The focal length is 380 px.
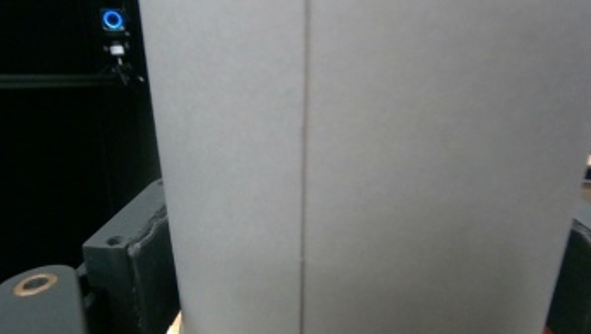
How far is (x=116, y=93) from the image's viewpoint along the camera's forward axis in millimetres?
1444

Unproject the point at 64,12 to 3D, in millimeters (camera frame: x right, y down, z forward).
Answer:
(-762, -511, 1278)

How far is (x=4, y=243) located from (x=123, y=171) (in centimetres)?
44.6

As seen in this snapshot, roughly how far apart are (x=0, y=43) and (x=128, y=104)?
42.5 centimetres

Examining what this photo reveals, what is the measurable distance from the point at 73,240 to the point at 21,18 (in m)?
0.741

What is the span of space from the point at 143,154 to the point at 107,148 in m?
0.143

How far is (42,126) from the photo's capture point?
123.9 cm

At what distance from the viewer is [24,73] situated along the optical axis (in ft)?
3.881

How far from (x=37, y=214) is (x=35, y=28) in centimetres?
59.1

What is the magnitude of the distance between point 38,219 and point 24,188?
113 mm

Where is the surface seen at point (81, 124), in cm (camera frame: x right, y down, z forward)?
(-74.9, -14.8, 135.4)

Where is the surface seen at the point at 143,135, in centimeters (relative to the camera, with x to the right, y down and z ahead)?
(-60.6, -12.8, 153.5)

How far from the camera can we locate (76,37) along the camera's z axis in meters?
1.324

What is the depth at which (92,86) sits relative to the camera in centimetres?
135.0

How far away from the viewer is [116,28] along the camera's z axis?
1379 millimetres

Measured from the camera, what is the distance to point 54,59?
1260 mm

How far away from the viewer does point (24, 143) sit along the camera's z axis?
120.5 cm

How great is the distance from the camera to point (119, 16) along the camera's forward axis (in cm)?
137.6
